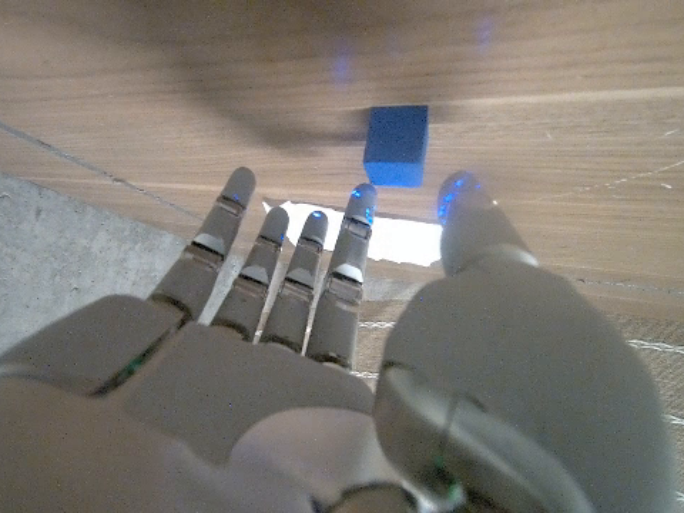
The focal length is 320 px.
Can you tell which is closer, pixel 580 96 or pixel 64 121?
pixel 580 96

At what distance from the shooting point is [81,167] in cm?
31.1

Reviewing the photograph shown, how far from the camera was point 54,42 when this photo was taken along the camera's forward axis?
136 mm

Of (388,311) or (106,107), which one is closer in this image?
(106,107)

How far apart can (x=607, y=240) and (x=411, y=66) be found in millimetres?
241

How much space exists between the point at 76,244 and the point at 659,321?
3.322ft

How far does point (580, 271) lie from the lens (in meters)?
0.388

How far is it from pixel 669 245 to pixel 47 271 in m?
0.735

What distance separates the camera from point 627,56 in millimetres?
113

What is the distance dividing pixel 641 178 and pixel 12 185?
663mm

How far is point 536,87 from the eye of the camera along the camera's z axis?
0.130 meters

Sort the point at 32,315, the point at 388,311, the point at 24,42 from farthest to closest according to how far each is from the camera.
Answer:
the point at 388,311 → the point at 32,315 → the point at 24,42

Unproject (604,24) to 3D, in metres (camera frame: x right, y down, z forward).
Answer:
(0.074, -0.061, 0.104)

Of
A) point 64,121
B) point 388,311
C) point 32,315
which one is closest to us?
point 64,121

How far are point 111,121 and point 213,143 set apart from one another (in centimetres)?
7.0

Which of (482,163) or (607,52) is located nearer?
(607,52)

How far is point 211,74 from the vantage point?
0.144 m

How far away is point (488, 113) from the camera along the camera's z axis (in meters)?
0.147

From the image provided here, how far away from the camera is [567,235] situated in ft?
0.923

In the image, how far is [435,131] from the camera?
0.164m

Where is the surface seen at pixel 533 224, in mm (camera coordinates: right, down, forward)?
(146, -22, 267)

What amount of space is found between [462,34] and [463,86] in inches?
0.95

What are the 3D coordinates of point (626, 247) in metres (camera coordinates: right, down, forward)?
(0.224, -0.006, 0.284)
